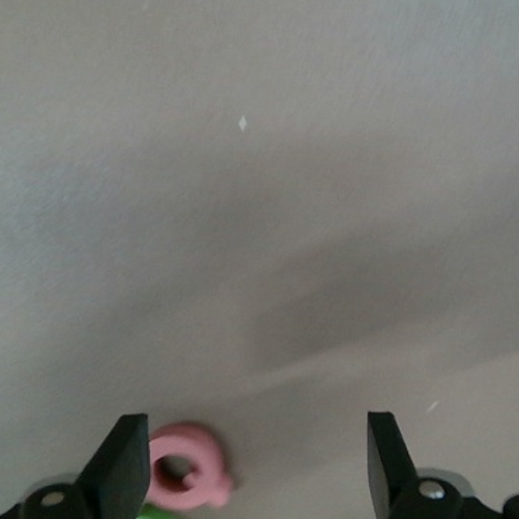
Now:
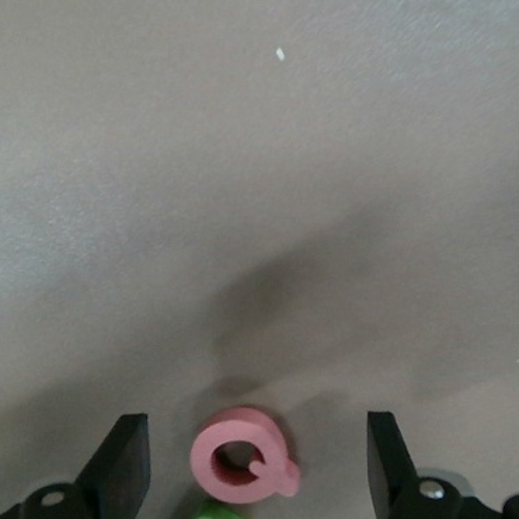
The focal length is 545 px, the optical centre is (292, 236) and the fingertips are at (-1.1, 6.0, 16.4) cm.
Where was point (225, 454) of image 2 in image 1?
[165, 465]
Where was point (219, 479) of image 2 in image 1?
[158, 485]
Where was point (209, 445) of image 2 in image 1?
[153, 455]
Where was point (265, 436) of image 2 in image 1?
[202, 451]
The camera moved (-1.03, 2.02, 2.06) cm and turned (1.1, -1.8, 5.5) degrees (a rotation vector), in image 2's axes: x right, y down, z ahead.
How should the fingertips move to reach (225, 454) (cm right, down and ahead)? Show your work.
Match in image 1: (165, 465)
Lens distortion: small
Without the rotation = (165, 465) rotated by (-1.1, 1.8, -5.5) degrees = (205, 486)
Shift in y = 486 - 454 = 32 px
Pixels from centre = 486 - 236 = 250 px
Depth = (focal length · move down - pixels from centre · move ahead) / shift = (545 · 2.02 - 250 · 2.06) / 32 = (1100.9 - 515) / 32 = 585.9 / 32 = 18.3 cm
Right of the camera = (x - centre x) · depth / focal length = (225 - 292) · 18.3 / 545 = -2.2 cm
Down from the camera = (y - centre y) · depth / focal length = (454 - 236) · 18.3 / 545 = 7.3 cm
Offset = (right, down, depth) - fingertips = (-2.2, 7.3, 18.3) - (-1.1, 6.0, 16.4) = (-1.1, 1.3, 1.9) cm
Between the fingers? no
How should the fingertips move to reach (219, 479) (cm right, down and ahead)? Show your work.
Match in image 1: (158, 485)
Lens distortion: small
Without the rotation = (158, 485) rotated by (-1.1, 1.8, -5.5) degrees = (200, 507)
Shift in y = 507 - 479 = 28 px
Pixels from centre = 507 - 236 = 271 px
Depth = (focal length · move down - pixels from centre · move ahead) / shift = (545 · 2.02 - 271 · 2.06) / 28 = (1100.9 - 558.26) / 28 = 542.64 / 28 = 19.4 cm
Right of the camera = (x - centre x) · depth / focal length = (219 - 292) · 19.4 / 545 = -2.6 cm
Down from the camera = (y - centre y) · depth / focal length = (479 - 236) · 19.4 / 545 = 8.6 cm
Offset = (right, down, depth) - fingertips = (-2.6, 8.6, 19.4) - (-1.1, 6.0, 16.4) = (-1.5, 2.6, 3.0) cm
Between the fingers? no
